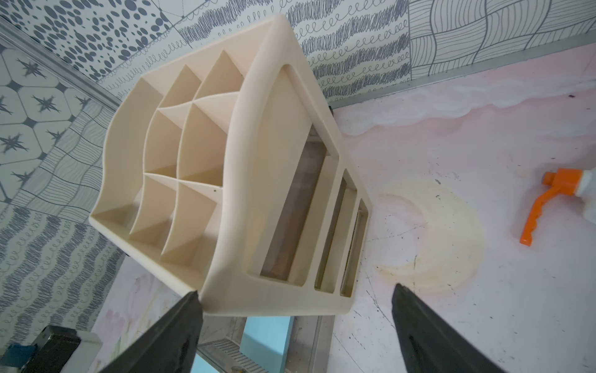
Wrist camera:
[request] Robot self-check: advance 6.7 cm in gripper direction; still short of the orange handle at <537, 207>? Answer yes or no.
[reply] yes
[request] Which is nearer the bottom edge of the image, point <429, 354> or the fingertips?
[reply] point <429, 354>
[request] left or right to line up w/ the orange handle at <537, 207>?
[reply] right
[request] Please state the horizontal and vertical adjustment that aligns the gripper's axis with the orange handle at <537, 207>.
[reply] right: 27.3 cm, then down: 4.2 cm
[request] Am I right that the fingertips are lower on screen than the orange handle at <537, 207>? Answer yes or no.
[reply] yes
